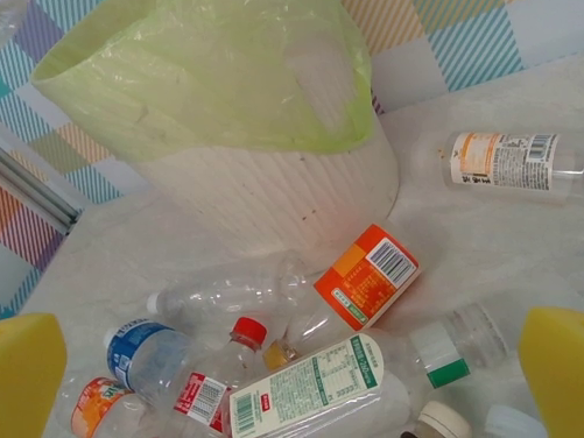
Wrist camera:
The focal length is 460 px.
Q1. Were the wrist camera rolled upside down about its lens axis, would the orange-labelled bottle at (364, 277) show up to the right or left of the lone bottle at (509, 163)?
A1. right

Q2. Of left or right, which half of the picture contains the lone bottle at (509, 163)?
A2. right

Q3. With y measured upward from the image's bottom edge, which of the lone bottle at (509, 163) or the orange-labelled bottle at (364, 277) comes first when sorting by y ascending?
A3. the orange-labelled bottle

